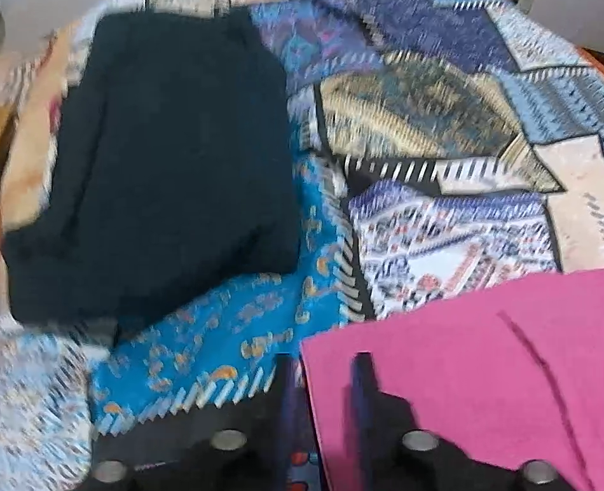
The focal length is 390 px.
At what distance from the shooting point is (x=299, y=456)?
139mm

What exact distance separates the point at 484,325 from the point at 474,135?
0.209 meters

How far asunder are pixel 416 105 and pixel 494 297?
0.653 ft

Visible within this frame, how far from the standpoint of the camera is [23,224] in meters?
0.262

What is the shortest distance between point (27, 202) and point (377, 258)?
362mm

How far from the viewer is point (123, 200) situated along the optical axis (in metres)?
0.274

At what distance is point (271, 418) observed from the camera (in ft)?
0.295

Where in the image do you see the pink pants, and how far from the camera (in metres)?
(526, 392), 0.129 metres

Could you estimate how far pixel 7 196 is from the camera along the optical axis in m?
0.357

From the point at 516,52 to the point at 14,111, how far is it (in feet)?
2.556

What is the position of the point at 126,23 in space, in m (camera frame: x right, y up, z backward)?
(-0.180, 0.227, -0.322)

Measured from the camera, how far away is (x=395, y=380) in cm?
13.8

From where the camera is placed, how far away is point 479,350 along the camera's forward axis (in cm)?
14.7

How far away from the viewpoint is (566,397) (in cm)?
12.7

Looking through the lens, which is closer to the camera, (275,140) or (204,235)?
(204,235)

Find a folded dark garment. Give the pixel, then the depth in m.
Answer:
(156,163), 0.283 m

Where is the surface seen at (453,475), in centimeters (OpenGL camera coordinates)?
(2.9, -4.5, -6.3)

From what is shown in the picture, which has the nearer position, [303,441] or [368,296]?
[303,441]

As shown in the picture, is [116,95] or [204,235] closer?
[204,235]
